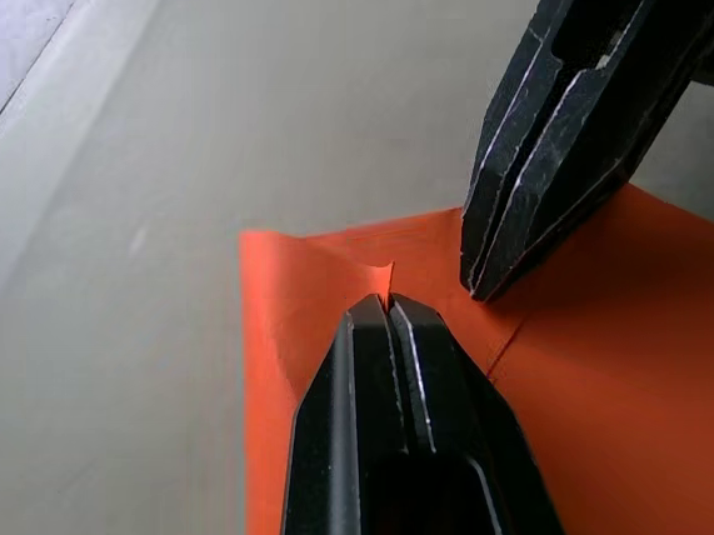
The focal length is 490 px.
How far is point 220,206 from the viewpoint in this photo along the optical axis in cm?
13.2

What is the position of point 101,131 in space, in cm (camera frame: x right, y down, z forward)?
(-7.8, -4.1, 14.8)

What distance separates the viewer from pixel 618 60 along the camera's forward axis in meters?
0.09

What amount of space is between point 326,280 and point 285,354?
2.0 centimetres

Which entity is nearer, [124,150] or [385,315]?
[385,315]

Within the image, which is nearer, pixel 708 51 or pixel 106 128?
pixel 708 51

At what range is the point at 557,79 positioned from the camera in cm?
9.3

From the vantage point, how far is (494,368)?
104mm

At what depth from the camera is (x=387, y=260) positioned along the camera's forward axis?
11.7 cm

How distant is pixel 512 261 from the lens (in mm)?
100

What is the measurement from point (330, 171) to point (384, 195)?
0.057 ft

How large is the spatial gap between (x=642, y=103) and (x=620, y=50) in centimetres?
1.0

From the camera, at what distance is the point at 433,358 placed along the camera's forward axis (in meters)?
0.07

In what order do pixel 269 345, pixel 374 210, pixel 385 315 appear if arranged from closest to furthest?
pixel 385 315, pixel 269 345, pixel 374 210

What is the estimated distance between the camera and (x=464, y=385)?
0.215 ft

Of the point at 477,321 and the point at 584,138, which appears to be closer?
the point at 584,138

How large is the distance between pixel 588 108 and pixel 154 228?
0.10m

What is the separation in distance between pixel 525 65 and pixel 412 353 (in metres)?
0.07

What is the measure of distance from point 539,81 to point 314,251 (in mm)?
60

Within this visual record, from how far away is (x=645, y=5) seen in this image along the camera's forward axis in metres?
0.09

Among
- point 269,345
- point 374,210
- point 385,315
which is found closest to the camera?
point 385,315

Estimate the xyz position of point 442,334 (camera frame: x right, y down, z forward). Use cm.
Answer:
(1.2, 1.0, 7.3)

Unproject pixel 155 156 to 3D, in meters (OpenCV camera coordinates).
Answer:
(-0.058, -0.032, 0.142)
